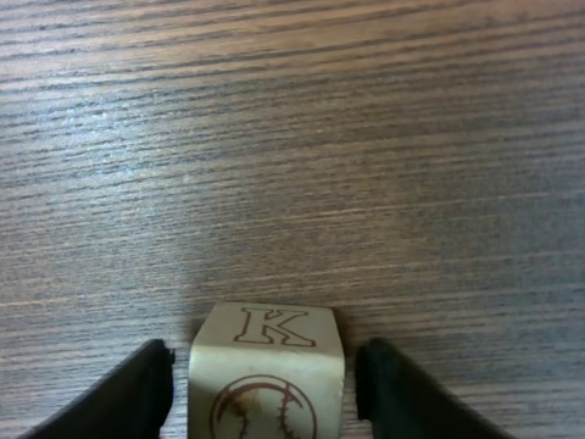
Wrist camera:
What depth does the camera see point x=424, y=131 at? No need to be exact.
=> around 4 in
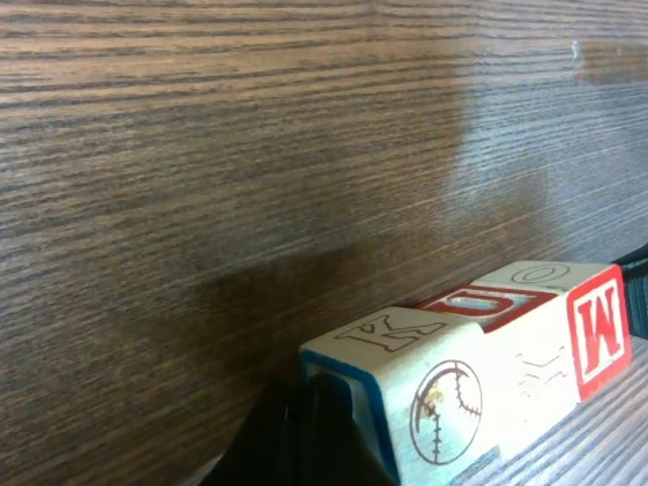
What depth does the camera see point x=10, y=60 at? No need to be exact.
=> around 3 in
